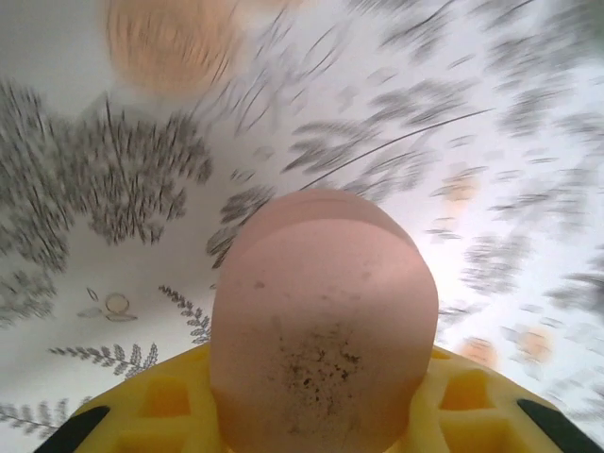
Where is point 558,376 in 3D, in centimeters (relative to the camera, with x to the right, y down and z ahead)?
(10.7, 6.3, 15.4)

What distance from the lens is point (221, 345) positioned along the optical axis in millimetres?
63

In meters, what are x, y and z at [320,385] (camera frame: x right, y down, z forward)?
(0.003, 0.028, 0.065)

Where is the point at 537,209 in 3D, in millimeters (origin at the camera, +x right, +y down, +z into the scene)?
(90, -7, 141)

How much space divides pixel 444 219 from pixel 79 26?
13.7cm

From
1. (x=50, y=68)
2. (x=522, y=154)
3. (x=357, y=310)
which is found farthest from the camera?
(x=522, y=154)

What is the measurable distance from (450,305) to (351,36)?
0.344 feet

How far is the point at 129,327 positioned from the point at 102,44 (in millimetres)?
93

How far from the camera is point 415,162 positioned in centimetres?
13.2

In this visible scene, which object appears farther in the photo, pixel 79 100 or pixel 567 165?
pixel 567 165

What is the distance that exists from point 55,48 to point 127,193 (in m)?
0.048

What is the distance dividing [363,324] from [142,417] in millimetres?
41

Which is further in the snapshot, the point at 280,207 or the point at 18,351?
the point at 18,351

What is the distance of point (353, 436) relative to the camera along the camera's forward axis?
69 mm

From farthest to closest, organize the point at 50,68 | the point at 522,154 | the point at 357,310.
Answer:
the point at 522,154 > the point at 50,68 > the point at 357,310

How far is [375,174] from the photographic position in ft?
0.428

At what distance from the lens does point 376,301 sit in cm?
6.3

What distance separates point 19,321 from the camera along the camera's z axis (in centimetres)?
12.3

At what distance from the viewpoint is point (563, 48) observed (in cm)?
13.2

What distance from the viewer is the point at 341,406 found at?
0.067 meters

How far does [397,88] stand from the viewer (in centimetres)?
12.7

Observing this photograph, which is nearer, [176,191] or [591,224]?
[176,191]

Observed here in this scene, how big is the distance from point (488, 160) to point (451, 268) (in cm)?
4.2
